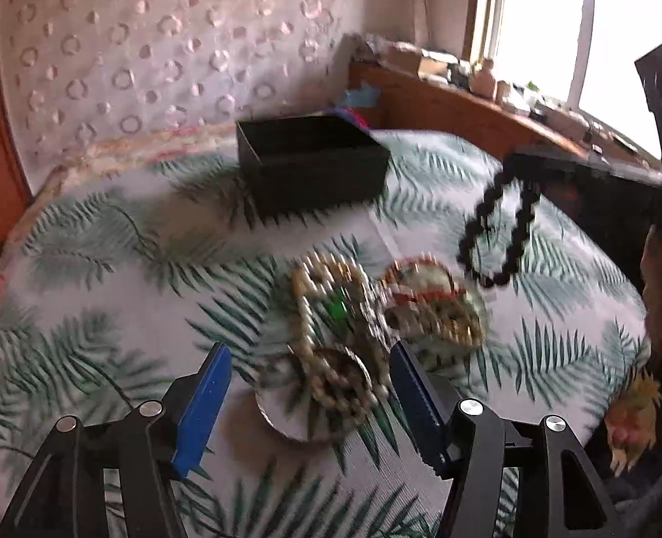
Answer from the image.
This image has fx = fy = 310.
Input: Which is the far one, the spot at pixel [388, 197] or the spot at pixel [337, 158]?
Output: The spot at pixel [388, 197], it's more distant.
Input: Which is the far one, the spot at pixel [161, 223] or the spot at pixel [393, 36]?
Output: The spot at pixel [393, 36], it's more distant.
Input: Which is the far one, the spot at pixel [545, 302] or the spot at pixel [416, 98]?
Output: The spot at pixel [416, 98], it's more distant.
Input: What's the distance from my viewpoint to the spot at pixel [490, 412]? Roughly is fine.
Output: The camera is 70 millimetres from the spot at pixel [490, 412].
Input: Please estimate how far the spot at pixel [161, 223] lies from the spot at pixel [388, 197]. Roughly is fine.
Output: Around 232 millimetres.
